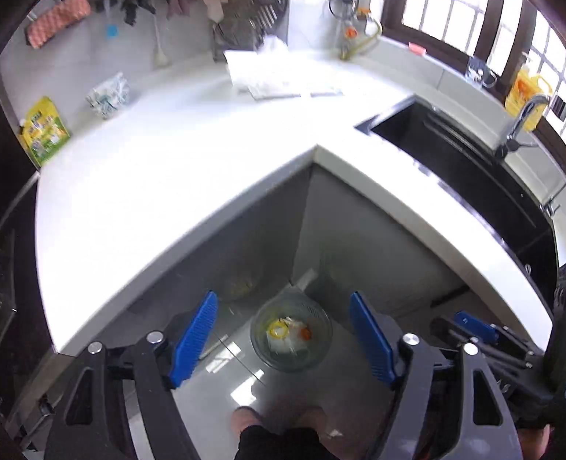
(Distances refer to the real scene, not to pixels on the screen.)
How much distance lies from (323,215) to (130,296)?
1.272 feet

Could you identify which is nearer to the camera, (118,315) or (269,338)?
(118,315)

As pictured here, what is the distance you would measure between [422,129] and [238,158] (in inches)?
23.70

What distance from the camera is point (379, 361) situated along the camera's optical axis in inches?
2.84

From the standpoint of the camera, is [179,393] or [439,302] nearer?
[439,302]

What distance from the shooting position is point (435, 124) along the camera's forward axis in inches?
20.31

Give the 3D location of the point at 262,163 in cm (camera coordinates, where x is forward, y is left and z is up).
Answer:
(30.1, 2.9, 9.2)

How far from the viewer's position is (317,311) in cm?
76.2

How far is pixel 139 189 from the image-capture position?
0.271 metres

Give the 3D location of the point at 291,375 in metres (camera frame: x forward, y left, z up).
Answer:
(0.796, -0.035, -0.604)

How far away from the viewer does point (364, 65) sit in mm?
637

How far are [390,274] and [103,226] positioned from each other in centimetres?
50.9

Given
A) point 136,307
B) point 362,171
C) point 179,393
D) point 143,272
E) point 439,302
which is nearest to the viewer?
point 143,272

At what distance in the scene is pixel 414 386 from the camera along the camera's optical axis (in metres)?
0.047

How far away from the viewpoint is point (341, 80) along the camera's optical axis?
20.23 inches

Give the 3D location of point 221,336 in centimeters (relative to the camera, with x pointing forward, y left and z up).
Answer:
(77.6, 23.7, -41.1)

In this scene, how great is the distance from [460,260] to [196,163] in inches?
16.01

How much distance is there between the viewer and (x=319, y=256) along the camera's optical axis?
612 millimetres

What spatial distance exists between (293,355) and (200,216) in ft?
2.604

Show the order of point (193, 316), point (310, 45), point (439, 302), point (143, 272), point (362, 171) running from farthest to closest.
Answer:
1. point (310, 45)
2. point (439, 302)
3. point (362, 171)
4. point (143, 272)
5. point (193, 316)

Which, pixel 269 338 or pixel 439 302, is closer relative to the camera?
pixel 439 302

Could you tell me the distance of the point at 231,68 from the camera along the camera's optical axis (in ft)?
1.213

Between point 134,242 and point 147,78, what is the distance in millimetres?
594
